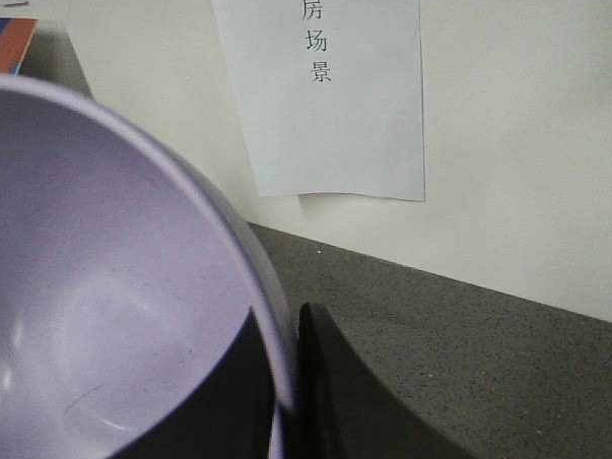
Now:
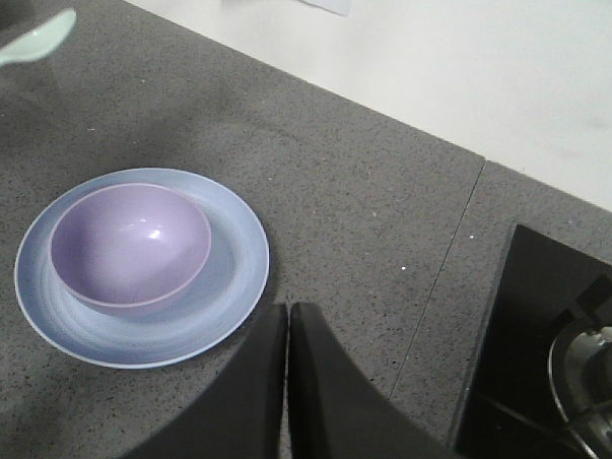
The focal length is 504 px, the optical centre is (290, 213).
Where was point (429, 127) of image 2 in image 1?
[563, 307]
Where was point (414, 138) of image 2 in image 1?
[546, 325]
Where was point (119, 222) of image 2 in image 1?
out of view
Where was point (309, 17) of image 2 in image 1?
[384, 208]
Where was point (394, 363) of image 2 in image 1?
out of view
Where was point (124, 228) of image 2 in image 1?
out of view
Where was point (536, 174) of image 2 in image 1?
out of view
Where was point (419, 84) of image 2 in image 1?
[533, 262]
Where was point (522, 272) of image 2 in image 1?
out of view
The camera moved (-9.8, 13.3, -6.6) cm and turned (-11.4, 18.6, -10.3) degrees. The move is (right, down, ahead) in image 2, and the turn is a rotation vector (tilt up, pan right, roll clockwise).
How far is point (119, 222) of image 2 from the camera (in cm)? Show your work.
Match in image 1: out of view, so can't triangulate
Depth ~ 47.6 cm
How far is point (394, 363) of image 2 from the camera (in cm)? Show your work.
Match in image 1: out of view, so can't triangulate
Depth ~ 44.8 cm
